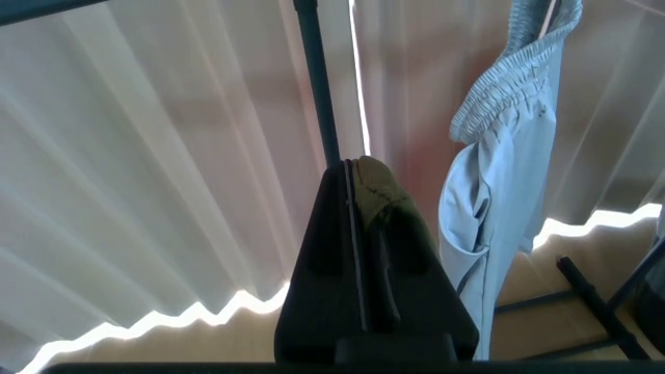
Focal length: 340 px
Input: How far into the scene is the point at (255,129), counting from the camera?
Output: The point at (255,129) sits about 26.9 inches away.
Input: How far into the scene is the point at (609,147), counting from the camera?
Output: The point at (609,147) sits about 34.4 inches away.
Input: How far into the scene is the point at (346,39), counting from the camera?
Output: The point at (346,39) sits about 23.7 inches away.
Input: How far into the scene is the point at (242,321), counting from the camera?
Output: The point at (242,321) sits about 45.8 inches away.
Input: How far into the scene is the point at (404,97), counting from the camera?
Output: The point at (404,97) sits about 27.3 inches away.
Input: How far into the scene is the point at (634,313), counting from the camera?
Output: The point at (634,313) sits about 38.6 inches away.
Input: Would you say the point at (589,216) lies more than 30 inches from where the camera is? (Y/N)
Output: Y
